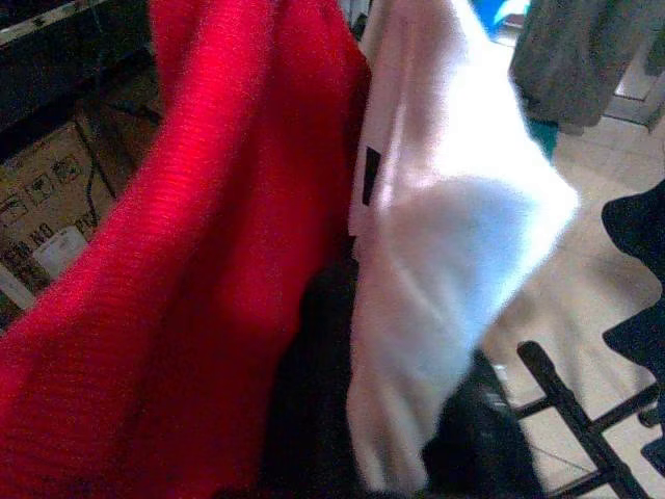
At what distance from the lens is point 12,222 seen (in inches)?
24.45

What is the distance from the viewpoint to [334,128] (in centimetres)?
8.9

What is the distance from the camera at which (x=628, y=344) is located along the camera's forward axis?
20.66 inches

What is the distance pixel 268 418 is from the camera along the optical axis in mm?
69

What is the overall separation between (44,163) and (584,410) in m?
1.006

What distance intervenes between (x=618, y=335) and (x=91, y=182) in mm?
840

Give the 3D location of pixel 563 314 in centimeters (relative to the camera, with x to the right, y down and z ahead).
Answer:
(48.6, 13.8, 88.8)

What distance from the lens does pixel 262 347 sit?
7.1 cm

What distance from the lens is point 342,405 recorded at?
0.061m

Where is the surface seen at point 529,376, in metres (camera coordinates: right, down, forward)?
(0.370, 0.242, 0.795)

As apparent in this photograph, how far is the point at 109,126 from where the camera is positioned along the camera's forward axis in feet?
2.142

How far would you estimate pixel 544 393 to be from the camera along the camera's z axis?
78.0cm

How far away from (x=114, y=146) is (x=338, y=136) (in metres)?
0.720

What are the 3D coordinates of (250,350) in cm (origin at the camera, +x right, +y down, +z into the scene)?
(-1.4, 1.7, 6.9)

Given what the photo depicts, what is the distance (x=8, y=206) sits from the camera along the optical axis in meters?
0.604

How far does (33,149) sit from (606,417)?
100.0cm
